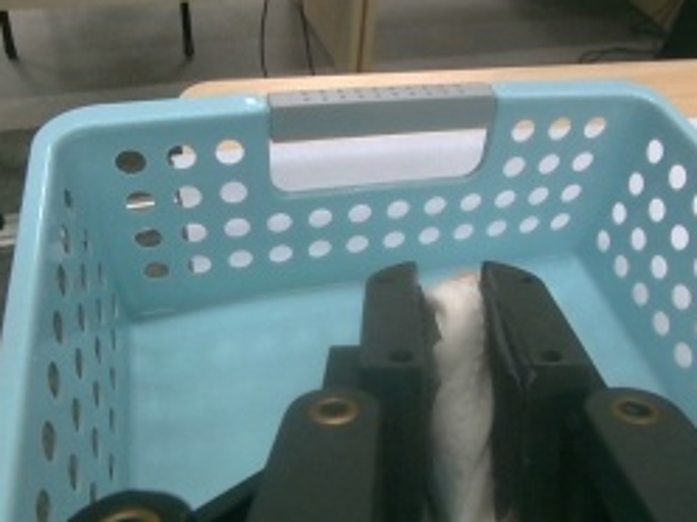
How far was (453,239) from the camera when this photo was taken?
0.249 metres

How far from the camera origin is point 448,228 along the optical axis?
24.4 cm

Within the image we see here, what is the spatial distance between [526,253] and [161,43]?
1.538m

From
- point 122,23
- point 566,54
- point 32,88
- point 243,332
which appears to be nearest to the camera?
point 243,332

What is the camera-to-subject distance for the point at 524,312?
0.087 metres

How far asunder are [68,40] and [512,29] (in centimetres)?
122.7

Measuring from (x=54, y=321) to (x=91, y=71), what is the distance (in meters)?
1.512

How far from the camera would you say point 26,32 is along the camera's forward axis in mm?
1573

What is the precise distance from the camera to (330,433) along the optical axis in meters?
0.067

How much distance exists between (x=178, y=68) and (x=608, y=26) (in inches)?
52.67

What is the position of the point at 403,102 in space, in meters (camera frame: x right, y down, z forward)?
(0.019, -0.053, 0.204)

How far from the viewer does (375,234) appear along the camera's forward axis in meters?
0.237

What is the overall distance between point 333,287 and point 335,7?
1.419 meters

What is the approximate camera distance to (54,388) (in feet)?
0.463

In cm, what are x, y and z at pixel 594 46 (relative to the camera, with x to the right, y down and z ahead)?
(75.2, -65.6, 182.5)

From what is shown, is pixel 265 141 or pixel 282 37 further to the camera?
pixel 282 37

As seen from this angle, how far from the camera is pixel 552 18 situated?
1.919 meters

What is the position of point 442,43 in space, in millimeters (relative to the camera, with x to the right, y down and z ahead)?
(271, -620, 1739)

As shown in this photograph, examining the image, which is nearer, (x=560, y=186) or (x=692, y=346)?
(x=692, y=346)

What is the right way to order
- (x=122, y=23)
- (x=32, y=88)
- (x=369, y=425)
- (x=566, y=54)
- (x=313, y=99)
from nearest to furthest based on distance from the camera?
(x=369, y=425)
(x=313, y=99)
(x=32, y=88)
(x=122, y=23)
(x=566, y=54)

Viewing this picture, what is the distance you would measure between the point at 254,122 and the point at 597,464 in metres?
0.158

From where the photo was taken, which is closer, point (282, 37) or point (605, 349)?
point (605, 349)

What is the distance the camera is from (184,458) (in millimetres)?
197
